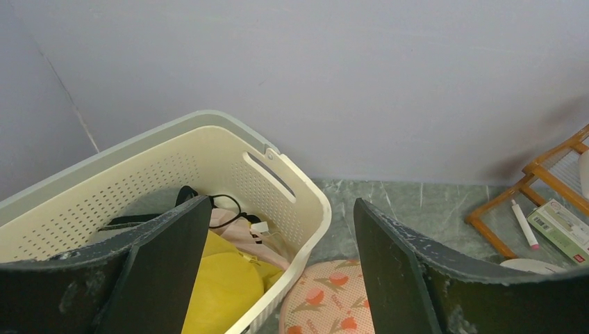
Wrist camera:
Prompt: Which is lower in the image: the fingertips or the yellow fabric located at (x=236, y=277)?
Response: the yellow fabric located at (x=236, y=277)

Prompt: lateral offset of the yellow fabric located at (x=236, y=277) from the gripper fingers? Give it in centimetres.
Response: left by 7 centimetres

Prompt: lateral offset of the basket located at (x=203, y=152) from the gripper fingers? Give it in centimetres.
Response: left by 14 centimetres

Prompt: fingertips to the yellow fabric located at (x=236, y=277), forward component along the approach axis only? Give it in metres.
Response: around 0.05 metres

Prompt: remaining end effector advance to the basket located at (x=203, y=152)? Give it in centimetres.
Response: around 24 centimetres

